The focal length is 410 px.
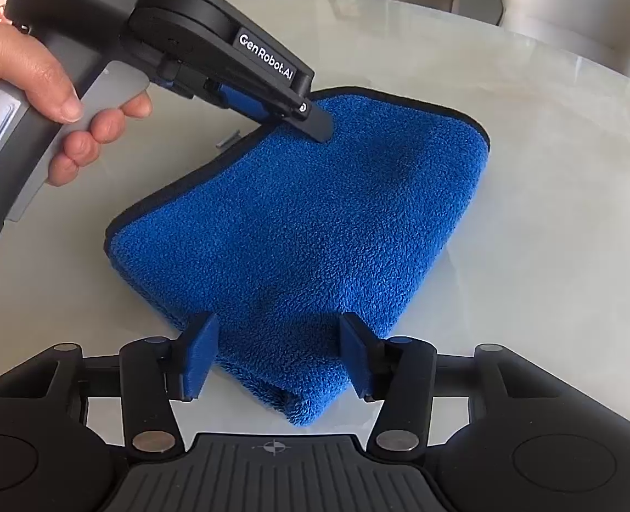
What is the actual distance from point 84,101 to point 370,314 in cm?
15.7

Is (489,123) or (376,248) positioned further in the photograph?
(489,123)

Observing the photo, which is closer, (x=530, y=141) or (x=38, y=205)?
(x=38, y=205)

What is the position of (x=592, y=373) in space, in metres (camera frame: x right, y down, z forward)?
(0.142, 0.062, 0.169)

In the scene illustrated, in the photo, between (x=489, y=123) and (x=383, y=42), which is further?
(x=383, y=42)

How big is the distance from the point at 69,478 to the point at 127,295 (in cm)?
17.7

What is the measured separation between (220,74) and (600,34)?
3.356 feet

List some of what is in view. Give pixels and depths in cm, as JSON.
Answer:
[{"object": "blue towel", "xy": [303, 222], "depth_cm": 20.2}, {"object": "pale table", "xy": [576, 193], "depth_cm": 24.7}]

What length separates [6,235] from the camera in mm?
236

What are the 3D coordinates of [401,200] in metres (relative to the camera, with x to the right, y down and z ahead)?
(0.045, -0.028, 0.205)

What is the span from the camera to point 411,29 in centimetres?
41.8

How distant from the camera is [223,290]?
18.2 cm

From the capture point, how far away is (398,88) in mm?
330

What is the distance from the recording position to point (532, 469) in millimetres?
50

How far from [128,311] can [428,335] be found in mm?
154

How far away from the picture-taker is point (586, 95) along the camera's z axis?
33.3cm

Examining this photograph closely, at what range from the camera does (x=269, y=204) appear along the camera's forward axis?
211mm

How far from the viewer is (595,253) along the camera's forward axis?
215mm
